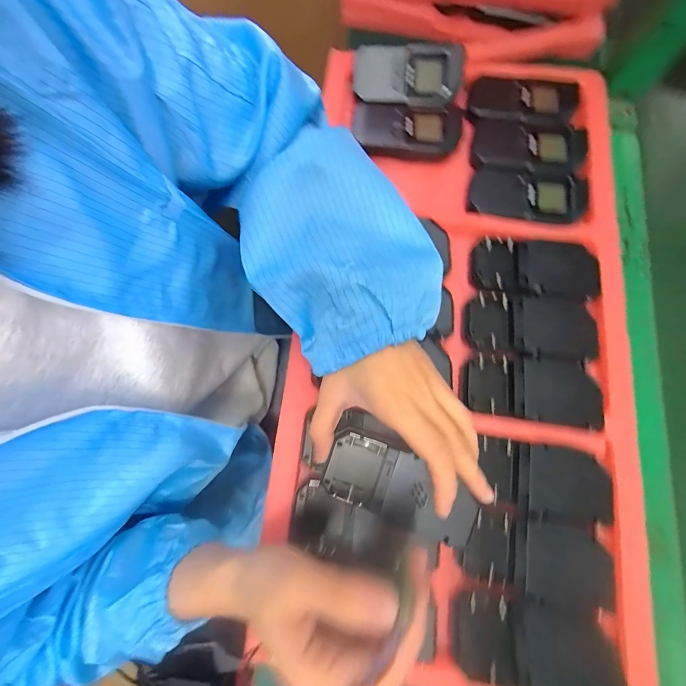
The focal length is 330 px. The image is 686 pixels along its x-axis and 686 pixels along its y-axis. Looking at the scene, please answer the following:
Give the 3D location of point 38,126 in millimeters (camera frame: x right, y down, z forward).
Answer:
(-149, -106, 161)

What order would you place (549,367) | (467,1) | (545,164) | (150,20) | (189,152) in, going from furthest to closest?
(467,1)
(545,164)
(549,367)
(189,152)
(150,20)

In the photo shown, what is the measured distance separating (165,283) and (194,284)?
0.088ft

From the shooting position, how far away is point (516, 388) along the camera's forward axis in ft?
0.955

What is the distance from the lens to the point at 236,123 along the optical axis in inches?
10.27

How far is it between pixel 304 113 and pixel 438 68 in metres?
0.177

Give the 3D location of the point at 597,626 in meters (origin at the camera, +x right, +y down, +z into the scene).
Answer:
(0.189, 0.210, 0.245)

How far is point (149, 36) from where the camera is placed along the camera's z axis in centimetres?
19.5

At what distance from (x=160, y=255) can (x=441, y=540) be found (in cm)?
29.5

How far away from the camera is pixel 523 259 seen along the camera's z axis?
0.310 m

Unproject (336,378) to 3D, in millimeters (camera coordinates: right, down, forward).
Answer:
(-5, 26, 243)

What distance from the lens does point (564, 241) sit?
1.057 ft

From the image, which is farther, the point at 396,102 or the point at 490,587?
the point at 396,102

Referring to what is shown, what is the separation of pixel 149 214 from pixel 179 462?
0.195 metres

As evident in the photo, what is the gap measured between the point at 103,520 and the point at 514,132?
1.641 feet

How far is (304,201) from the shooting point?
256 mm

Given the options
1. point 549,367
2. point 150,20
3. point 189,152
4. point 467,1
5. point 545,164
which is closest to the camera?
point 150,20

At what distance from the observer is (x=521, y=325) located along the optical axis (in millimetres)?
298

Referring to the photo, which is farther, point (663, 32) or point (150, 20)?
point (663, 32)

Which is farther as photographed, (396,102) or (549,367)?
(396,102)

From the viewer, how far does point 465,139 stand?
35.8 cm

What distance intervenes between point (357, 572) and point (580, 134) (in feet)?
1.449

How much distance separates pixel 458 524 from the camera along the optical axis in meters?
0.247
